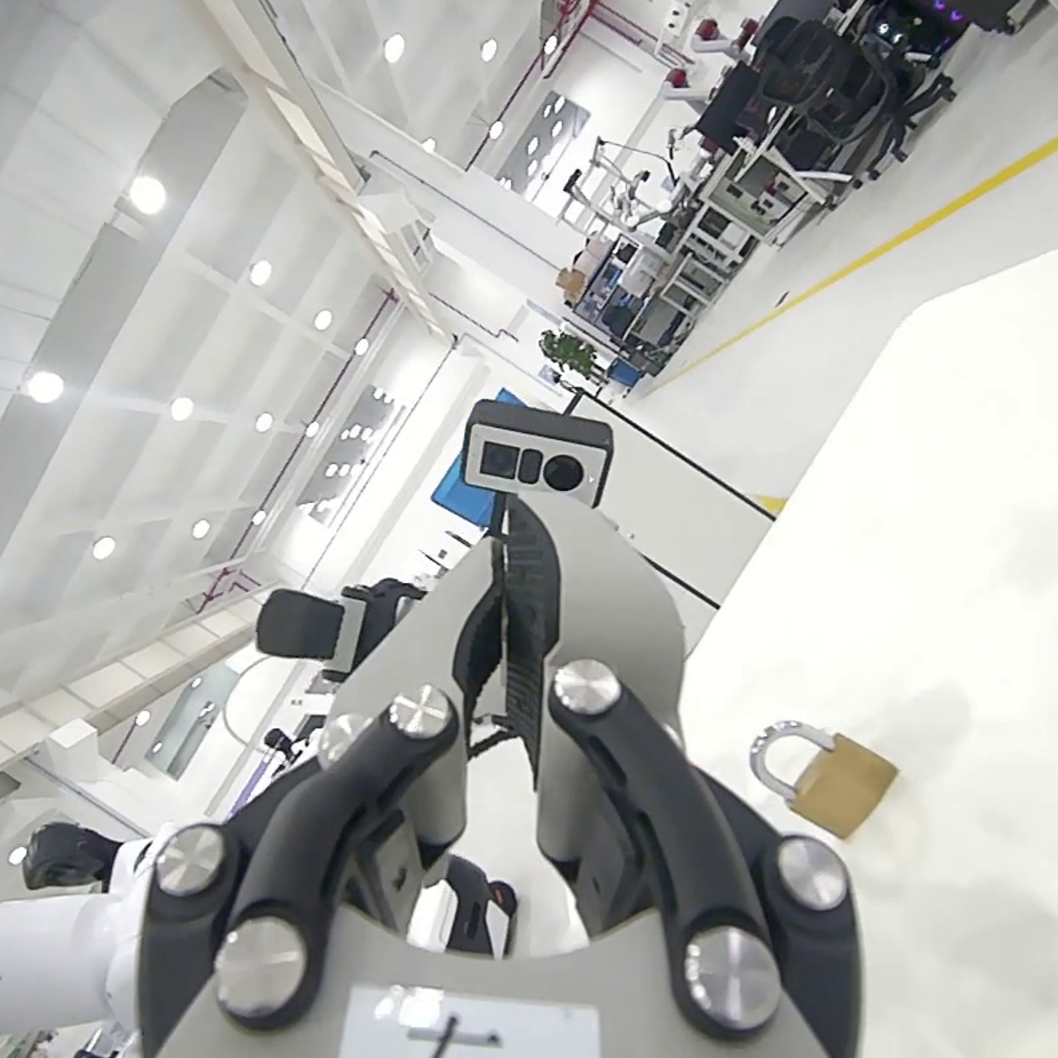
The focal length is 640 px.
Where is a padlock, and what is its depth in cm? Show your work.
Location: (846, 781)
Edges: (793, 810), (839, 734)
Apparent size = √((839 - 793)² + (810 - 734)²) = 89 px
Physical size ≈ 4.3 cm
Depth = focal length · physical size / apparent size = 640 · 4.3 / 89 = 30.9 cm
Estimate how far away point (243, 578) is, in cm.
649.8
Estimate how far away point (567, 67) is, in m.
6.219
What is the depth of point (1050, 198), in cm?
183.7
